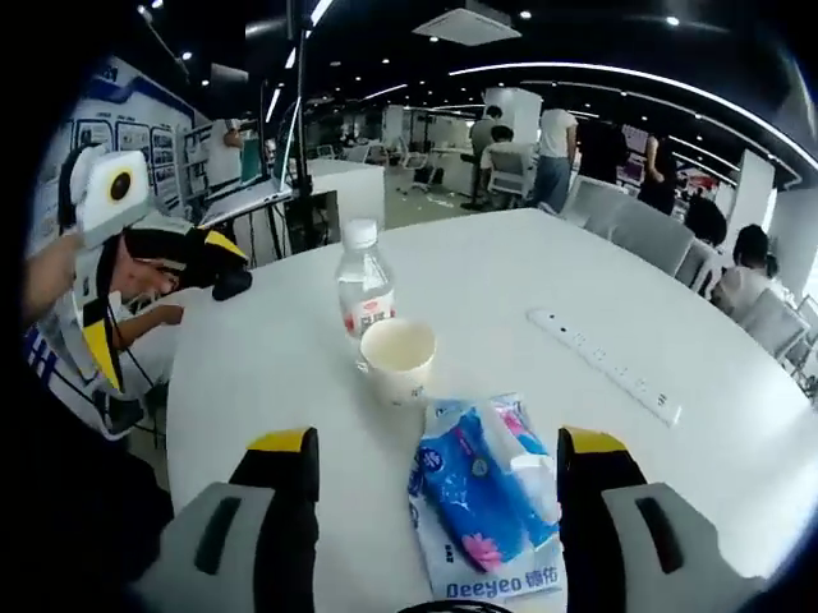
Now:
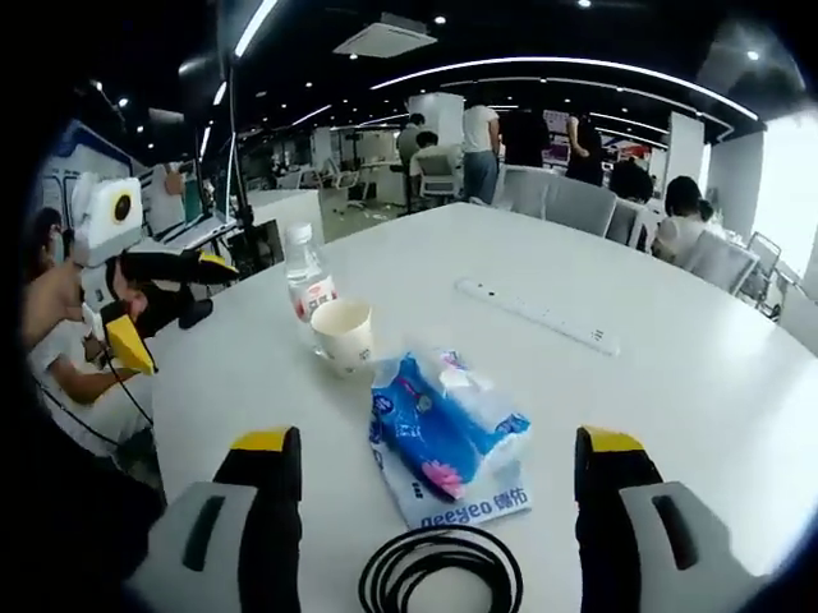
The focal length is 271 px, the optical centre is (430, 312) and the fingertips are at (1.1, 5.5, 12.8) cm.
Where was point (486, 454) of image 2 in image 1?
[537, 545]
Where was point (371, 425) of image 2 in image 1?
[411, 474]
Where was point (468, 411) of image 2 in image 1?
[530, 496]
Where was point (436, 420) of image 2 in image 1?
[488, 490]
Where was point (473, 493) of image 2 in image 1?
[509, 571]
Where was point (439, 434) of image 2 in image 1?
[488, 507]
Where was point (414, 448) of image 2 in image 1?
[459, 518]
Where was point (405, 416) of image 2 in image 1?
[455, 480]
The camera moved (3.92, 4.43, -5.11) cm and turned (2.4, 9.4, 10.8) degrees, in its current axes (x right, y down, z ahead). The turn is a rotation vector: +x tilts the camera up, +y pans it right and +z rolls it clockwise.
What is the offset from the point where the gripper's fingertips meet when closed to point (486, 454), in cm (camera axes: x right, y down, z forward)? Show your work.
In image 1: (537, 545)
Lens distortion: too large to triangulate
Depth by eye ≈ 18.1 cm
Right of the camera ≈ 4.2 cm
Down from the camera ≈ 10.7 cm
From the fingertips = (right, down, depth) - fingertips = (4.2, 10.7, 18.1) - (1.1, 5.5, 12.8) = (3.1, 5.2, 5.3) cm
If I closed now, would that point be between the fingertips? no
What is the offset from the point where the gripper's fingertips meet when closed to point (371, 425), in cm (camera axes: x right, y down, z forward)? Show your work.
In image 1: (411, 474)
Lens distortion: too large to triangulate
Depth by eye ≈ 25.7 cm
Right of the camera ≈ -6.1 cm
Down from the camera ≈ 11.7 cm
From the fingertips = (right, down, depth) - fingertips = (-6.1, 11.7, 25.7) - (1.1, 5.5, 12.8) = (-7.2, 6.2, 12.9) cm
If I closed now, would that point be between the fingertips? no
